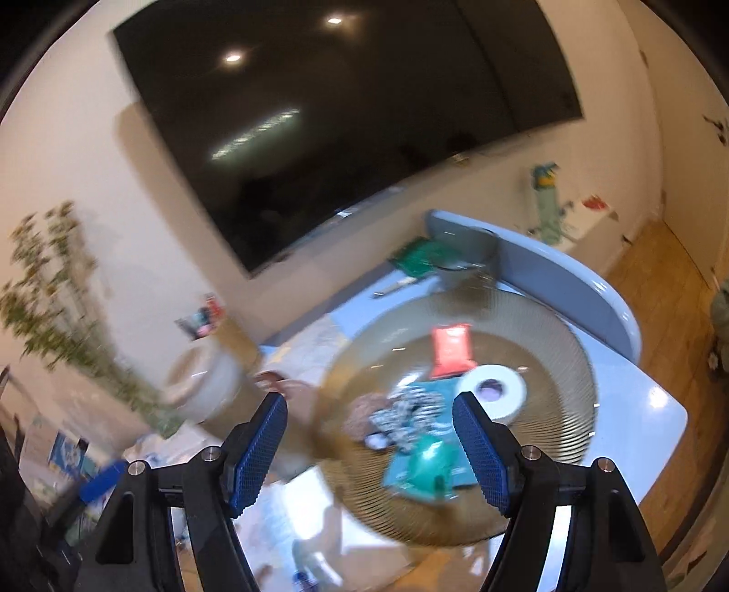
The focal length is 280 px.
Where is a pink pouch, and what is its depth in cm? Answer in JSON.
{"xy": [450, 350], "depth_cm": 31.4}
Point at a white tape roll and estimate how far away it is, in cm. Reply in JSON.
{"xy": [491, 391], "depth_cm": 25.7}
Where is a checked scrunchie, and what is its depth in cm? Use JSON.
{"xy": [405, 414], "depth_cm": 26.7}
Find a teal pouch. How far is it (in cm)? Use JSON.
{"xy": [430, 459], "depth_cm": 21.7}
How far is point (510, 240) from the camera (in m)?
0.339
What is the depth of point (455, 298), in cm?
34.2
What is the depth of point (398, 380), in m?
0.333
